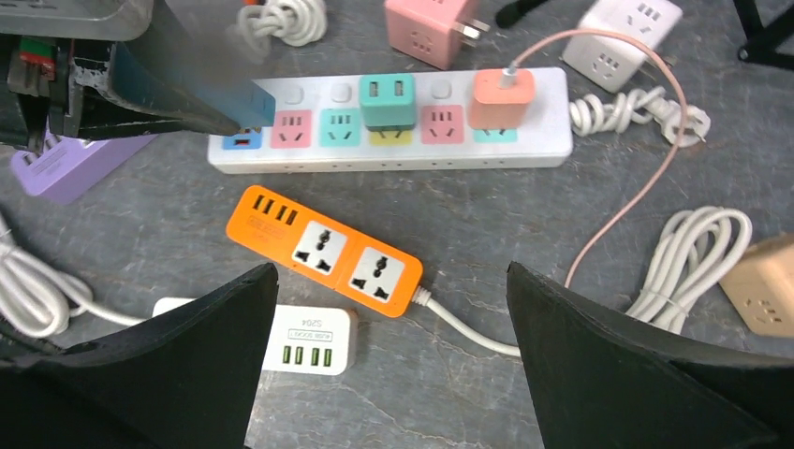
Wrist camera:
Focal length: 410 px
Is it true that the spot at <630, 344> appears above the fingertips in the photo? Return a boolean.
False.
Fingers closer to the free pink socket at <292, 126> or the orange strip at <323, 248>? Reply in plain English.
The nearer one: the orange strip.
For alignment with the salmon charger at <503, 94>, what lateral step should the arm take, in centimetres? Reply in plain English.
7.7 centimetres to the right, roughly.
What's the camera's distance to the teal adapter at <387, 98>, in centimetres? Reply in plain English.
Roughly 28.7 centimetres from the viewpoint.
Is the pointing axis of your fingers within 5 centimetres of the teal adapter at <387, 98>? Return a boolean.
true
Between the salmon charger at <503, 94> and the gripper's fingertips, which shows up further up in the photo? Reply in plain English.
In the photo, the salmon charger at <503, 94> appears further up.
